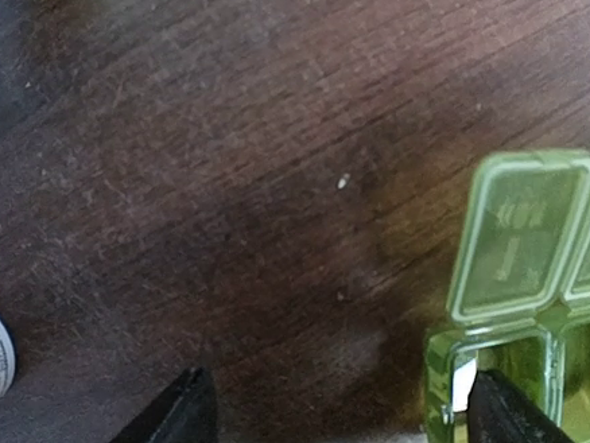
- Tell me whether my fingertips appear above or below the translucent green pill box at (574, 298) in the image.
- below
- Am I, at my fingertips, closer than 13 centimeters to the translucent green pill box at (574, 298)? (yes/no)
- yes
